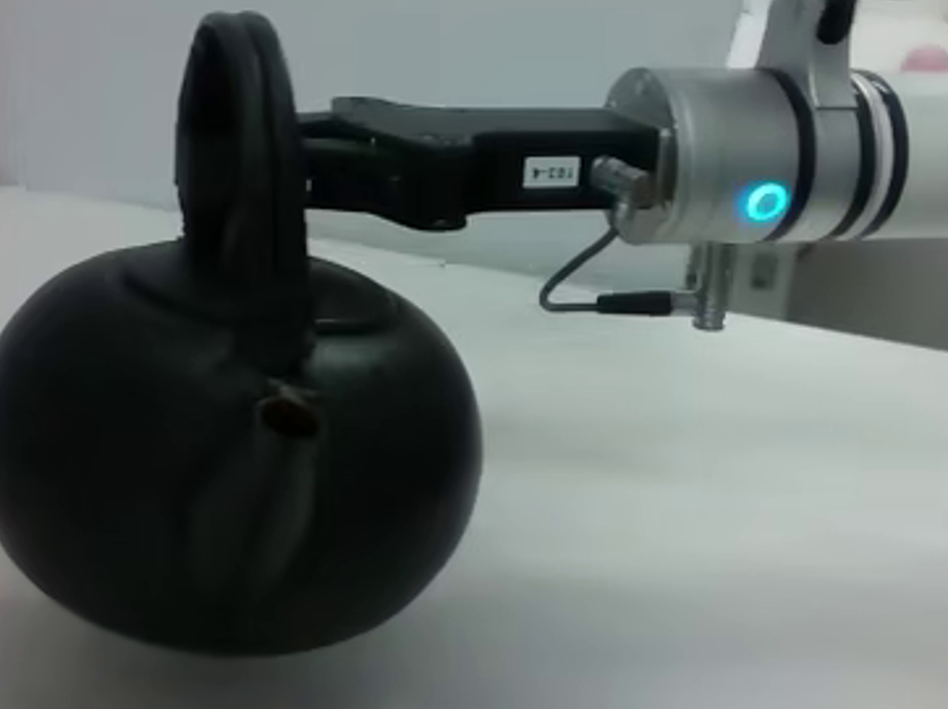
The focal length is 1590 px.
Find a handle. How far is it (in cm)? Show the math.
Pixel: (239, 124)
Edges: (237, 13), (244, 327)
Apparent span = sqrt((244 - 237)^2 + (327 - 13)^2) = 314 px
Physical span: about 7.3 cm
Distance = focal length * physical span / apparent span = 1590 * 7.3 / 314 = 37.0 cm
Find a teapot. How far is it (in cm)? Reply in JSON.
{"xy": [223, 448], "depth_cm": 35.1}
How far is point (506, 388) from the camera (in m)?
0.68
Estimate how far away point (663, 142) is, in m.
0.47
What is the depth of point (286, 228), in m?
0.36
